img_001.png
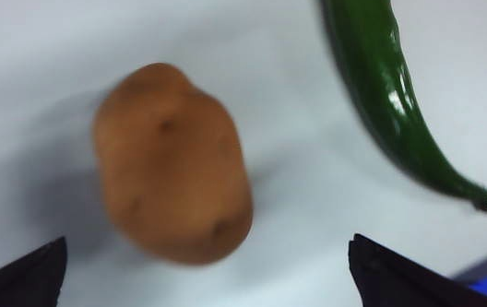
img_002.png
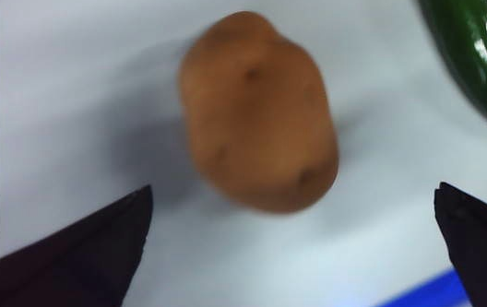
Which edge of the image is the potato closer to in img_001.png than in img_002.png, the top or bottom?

bottom

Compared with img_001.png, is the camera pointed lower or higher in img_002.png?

lower

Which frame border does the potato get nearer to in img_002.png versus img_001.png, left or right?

right

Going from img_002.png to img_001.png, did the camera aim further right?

yes

